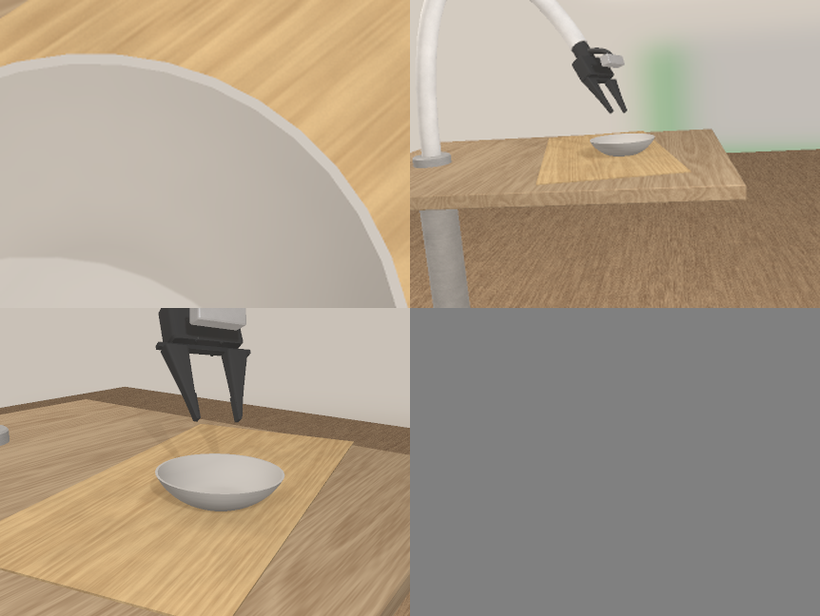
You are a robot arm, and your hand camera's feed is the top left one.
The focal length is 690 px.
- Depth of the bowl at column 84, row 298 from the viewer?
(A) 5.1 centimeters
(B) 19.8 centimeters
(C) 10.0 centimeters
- (B)
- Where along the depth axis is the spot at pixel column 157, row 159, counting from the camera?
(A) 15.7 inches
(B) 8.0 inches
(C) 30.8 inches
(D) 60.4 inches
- (B)
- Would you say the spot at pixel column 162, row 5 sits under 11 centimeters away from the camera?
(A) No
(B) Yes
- (A)
